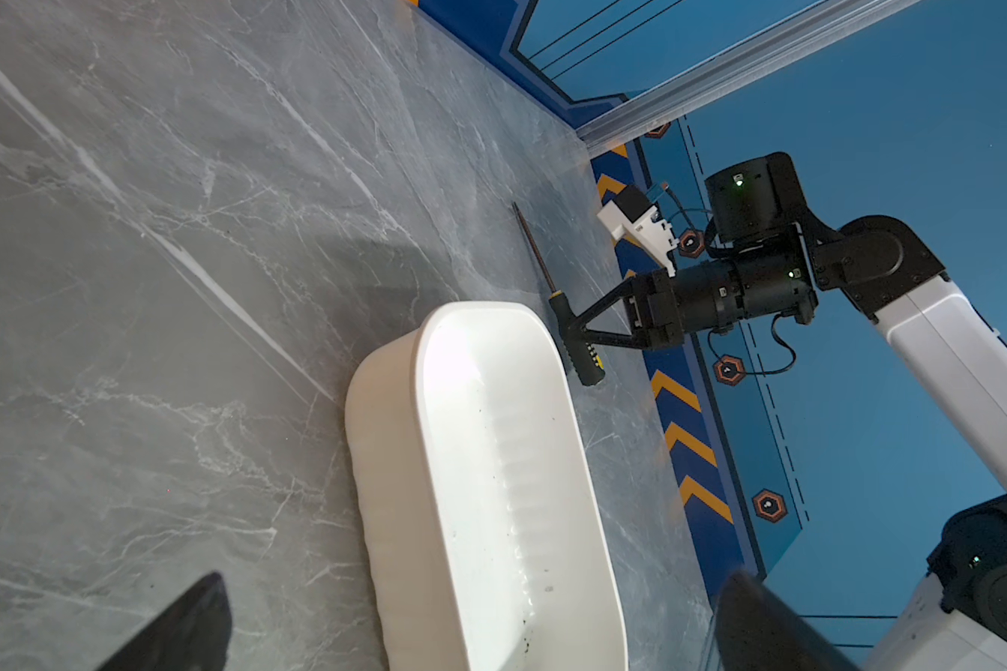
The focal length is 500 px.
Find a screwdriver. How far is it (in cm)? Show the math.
Location: (588, 365)
Edge pixels: (516, 204), (596, 383)
Apparent size = √((596 - 516)² + (383 - 204)²) = 196 px
Actual size ≈ 19.1 cm
Distance from the camera = focal length × actual size / apparent size = 500 × 19.1 / 196 = 48.7 cm
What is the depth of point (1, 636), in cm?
14.6
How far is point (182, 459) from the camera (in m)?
0.199
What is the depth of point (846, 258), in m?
0.404
